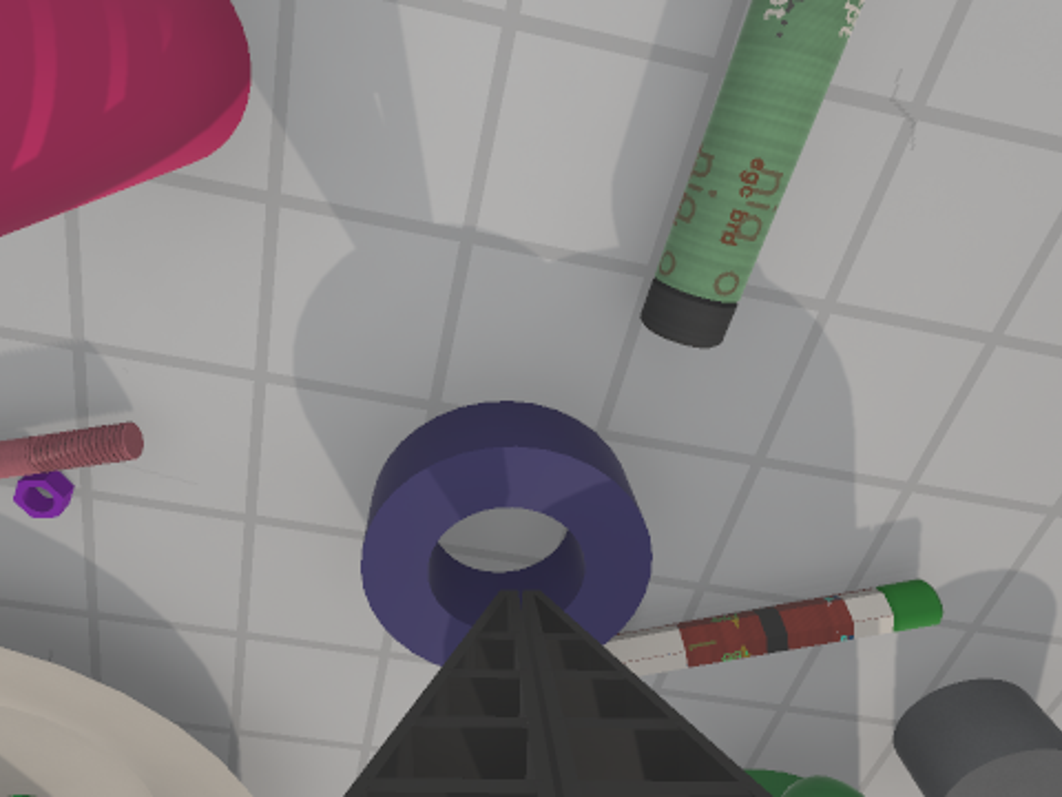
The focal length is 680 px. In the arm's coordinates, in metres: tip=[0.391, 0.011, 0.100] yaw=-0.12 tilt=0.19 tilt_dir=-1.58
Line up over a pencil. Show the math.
Pencil: pixel (779, 627)
Going straight down, the gripper lands at: (509, 523)
Error right in the picture ≈ 0.063 m
Error up in the picture ≈ -0.024 m
Picture right, in the arm's axes = (cos(yaw), sin(yaw)) = (cos(-0.12), sin(-0.12)) = (0.993, -0.120)
Picture up, in the arm's axes = (-sin(yaw), cos(yaw)) = (0.120, 0.993)
Move = error right × picture right + error up × picture up = 0.063 × (0.993, -0.120) + (-0.024) × (0.120, 0.993) = (0.060, -0.031) m
New position = tip + move = (0.391, 0.011) + (0.060, -0.031) = (0.451, -0.020) m
Distance to move = √(0.060² + (-0.031)²) = 0.068 m
Lined up before moving (within 0.02 m)? 0.068 ≥ 0.02, so no
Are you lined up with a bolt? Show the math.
Bolt: pixel (23, 457)
Going straight down, the gripper lands at: (509, 523)
Error right in the picture ≈ -0.099 m
Error up in the picture ≈ 0.023 m
Picture right, in the arm's axes = (cos(yaw), sin(yaw)) = (cos(-0.12), sin(-0.12)) = (0.993, -0.120)
Picture up, in the arm's axes = (-sin(yaw), cos(yaw)) = (0.120, 0.993)
Move = error right × picture right + error up × picture up = -0.099 × (0.993, -0.120) + 0.023 × (0.120, 0.993) = (-0.096, 0.035) m
New position = tip + move = (0.391, 0.011) + (-0.096, 0.035) = (0.295, 0.046) m
Distance to move = √((-0.096)² + 0.035²) = 0.102 m
Lined up (within 0.02 m)? 0.102 ≥ 0.02, so no
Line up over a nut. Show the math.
Nut: pixel (38, 501)
Going straight down, the gripper lands at: (509, 523)
Error right in the picture ≈ -0.105 m
Error up in the picture ≈ 0.008 m
Picture right, in the arm's axes = (cos(yaw), sin(yaw)) = (cos(-0.12), sin(-0.12)) = (0.993, -0.120)
Picture up, in the arm's axes = (-sin(yaw), cos(yaw)) = (0.120, 0.993)
Move = error right × picture right + error up × picture up = -0.105 × (0.993, -0.120) + 0.008 × (0.120, 0.993) = (-0.103, 0.021) m
New position = tip + move = (0.391, 0.011) + (-0.103, 0.021) = (0.288, 0.032) m
Distance to move = √((-0.103)² + 0.021²) = 0.105 m
Lined up before moving (within 0.02 m)? 0.105 ≥ 0.02, so no
